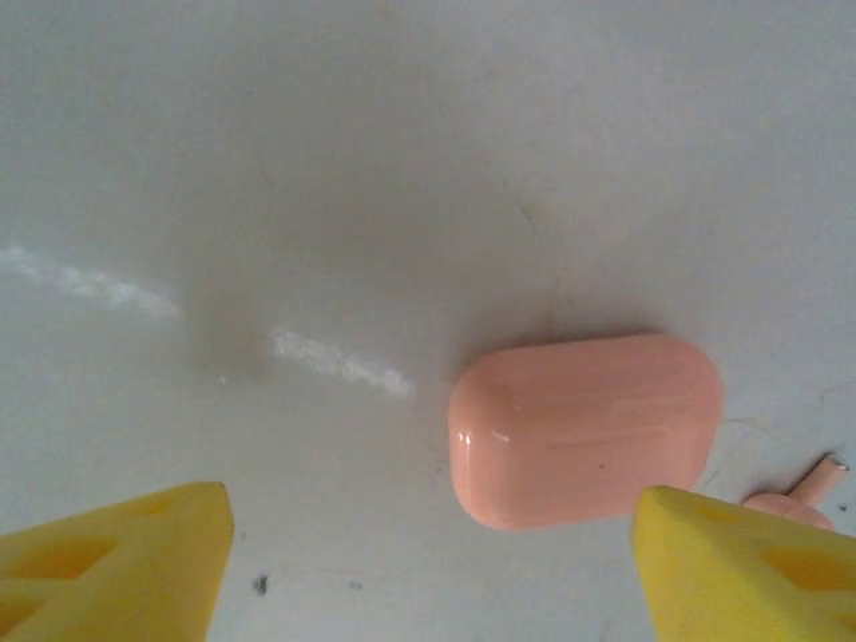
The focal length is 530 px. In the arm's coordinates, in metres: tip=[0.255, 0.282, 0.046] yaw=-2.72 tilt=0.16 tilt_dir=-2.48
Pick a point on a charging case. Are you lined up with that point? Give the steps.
Charging case: at (585, 428)
Where the gripper would land: (410, 408)
Offset right in the image: about 0.034 m
Offset up in the image: about 0.005 m (measured in the arm's xy plane; from this camera angle, the point appears below the landing spot)
Image right, in the arm's axes = (cos(yaw), sin(yaw)) = (cos(-2.72), sin(-2.72)) = (-0.912, -0.409)
Image up, in the arm's axes = (-sin(yaw), cos(yaw)) = (0.409, -0.912)
Move = offset right * image right + offset up * image up = 0.034 * (-0.912, -0.409) + 0.005 * (0.409, -0.912) = (-0.029, -0.018) m
Goal = tip + move = (0.255, 0.282) + (-0.029, -0.018) = (0.226, 0.264) m
Length of the move = sqrt((-0.029)^2 + (-0.018)^2) = 0.034 m
Lined up (within 0.02 m)? 0.034 >= 0.02, so no
